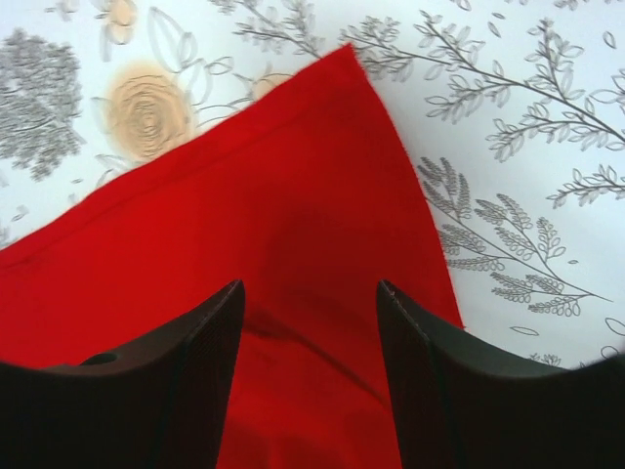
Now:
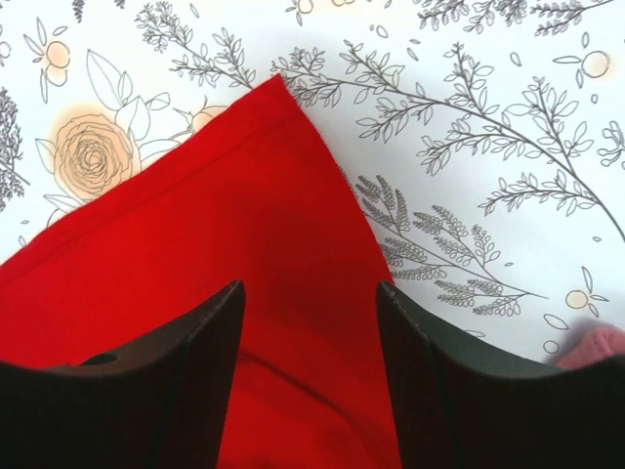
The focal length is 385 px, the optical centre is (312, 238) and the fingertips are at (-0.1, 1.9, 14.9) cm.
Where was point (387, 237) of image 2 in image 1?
[445, 223]
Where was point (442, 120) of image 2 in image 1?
[519, 103]
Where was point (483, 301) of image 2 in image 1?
[541, 298]
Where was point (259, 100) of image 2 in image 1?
[325, 70]
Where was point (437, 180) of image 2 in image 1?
[505, 167]
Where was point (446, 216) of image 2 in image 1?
[511, 206]
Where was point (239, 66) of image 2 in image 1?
[307, 33]
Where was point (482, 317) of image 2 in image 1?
[538, 314]
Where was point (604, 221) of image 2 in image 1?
out of view
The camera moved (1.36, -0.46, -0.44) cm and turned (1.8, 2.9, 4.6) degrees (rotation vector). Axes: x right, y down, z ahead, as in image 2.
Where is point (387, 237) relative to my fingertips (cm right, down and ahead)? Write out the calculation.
In image 1: (445, 223)
Lens distortion: small
Without the rotation = (445, 223) rotated by (-1.8, -2.9, -4.6) degrees = (422, 226)
Disparity in x = 422 − 387 = 35 px
Pixels from centre = 422 − 312 = 110 px
Depth = (focal length × move right − pixels from centre × move ahead) ÷ disparity = (385 × 1.36 − 110 × (-0.44)) ÷ 35 = (523.6 − (-48.4)) ÷ 35 = 572 ÷ 35 = 16.3 cm
Right of the camera = (x − centre x) × depth ÷ focal length = (387 − 312) × 16.3 ÷ 385 = 3.2 cm
Down from the camera = (y − centre y) × depth ÷ focal length = (237 − 238) × 16.3 ÷ 385 = 0.0 cm
From the fingertips = (right, down, depth) − fingertips = (3.2, 0.0, 16.3) − (-0.1, 1.9, 14.9) = (3.3, -1.9, 1.4) cm
Would closing now pinch that exact spot? no
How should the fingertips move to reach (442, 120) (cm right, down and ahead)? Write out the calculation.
In image 1: (519, 103)
Lens distortion: small
Without the rotation = (519, 103) rotated by (-1.8, -2.9, -4.6) degrees = (482, 105)
Disparity in x = 482 − 442 = 40 px
Pixels from centre = 482 − 312 = 170 px
Depth = (focal length × move right − pixels from centre × move ahead) ÷ disparity = (385 × 1.36 − 170 × (-0.44)) ÷ 40 = (523.6 − (-74.8)) ÷ 40 = 598.4 ÷ 40 = 15.0 cm
Right of the camera = (x − centre x) × depth ÷ focal length = (442 − 312) × 15.0 ÷ 385 = 5.1 cm
Down from the camera = (y − centre y) × depth ÷ focal length = (120 − 238) × 15.0 ÷ 385 = -4.6 cm
From the fingertips = (right, down, depth) − fingertips = (5.1, -4.6, 15.0) − (-0.1, 1.9, 14.9) = (5.2, -6.5, 0.1) cm
Would closing now pinch that exact spot? no
